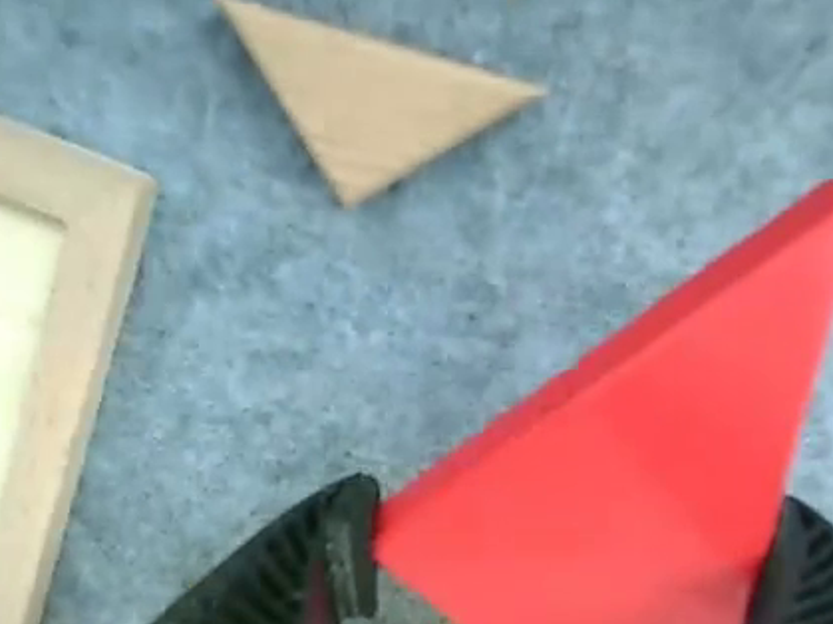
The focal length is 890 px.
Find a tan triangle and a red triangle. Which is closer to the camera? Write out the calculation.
Tan triangle: pixel (372, 108), depth ≈ 12.9 cm
Red triangle: pixel (631, 495), depth ≈ 10.6 cm
Comparison: 10.6 < 12.9
Closer to the camera: red triangle
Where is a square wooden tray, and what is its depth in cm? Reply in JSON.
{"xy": [92, 358], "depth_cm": 14.3}
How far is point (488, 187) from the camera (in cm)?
14.2
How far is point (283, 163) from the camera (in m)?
0.141
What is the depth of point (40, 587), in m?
0.160
